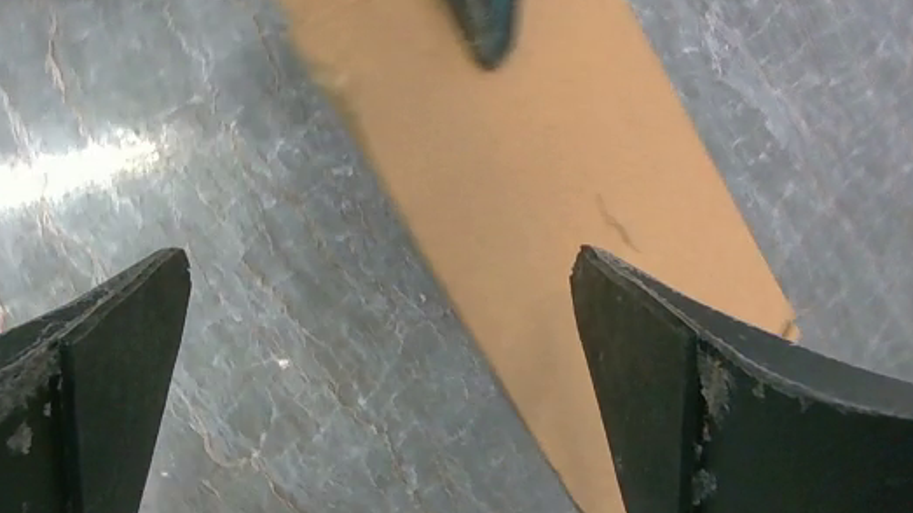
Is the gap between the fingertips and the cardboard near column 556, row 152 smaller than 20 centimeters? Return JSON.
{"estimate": true}

